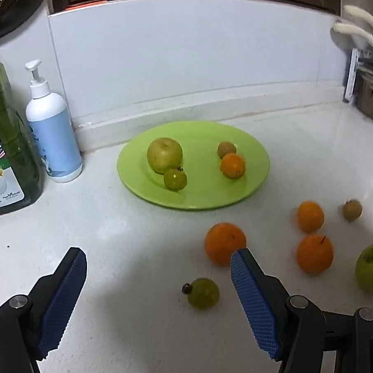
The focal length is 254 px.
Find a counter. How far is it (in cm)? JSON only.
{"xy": [145, 360], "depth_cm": 17.4}
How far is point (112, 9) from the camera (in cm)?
32.2
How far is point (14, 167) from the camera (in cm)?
29.8
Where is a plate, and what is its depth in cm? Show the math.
Location: (252, 170)
Edge pixels: (116, 165), (269, 165)
Span in pixels = 269 - 116 = 153 px
Real span ≈ 21.9 cm
Distance from the camera = focal length × real span / span in pixels = 254 × 21.9 / 153 = 36.4 cm
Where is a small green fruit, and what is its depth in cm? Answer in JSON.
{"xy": [203, 293], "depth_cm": 19.7}
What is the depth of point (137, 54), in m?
0.380
